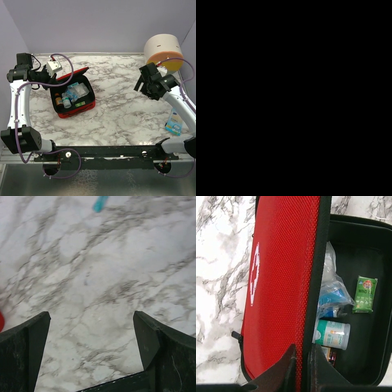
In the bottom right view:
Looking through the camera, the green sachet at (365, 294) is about 0.35 meters away.
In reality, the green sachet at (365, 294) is 0.03 meters wide.
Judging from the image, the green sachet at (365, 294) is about 0.06 meters long.
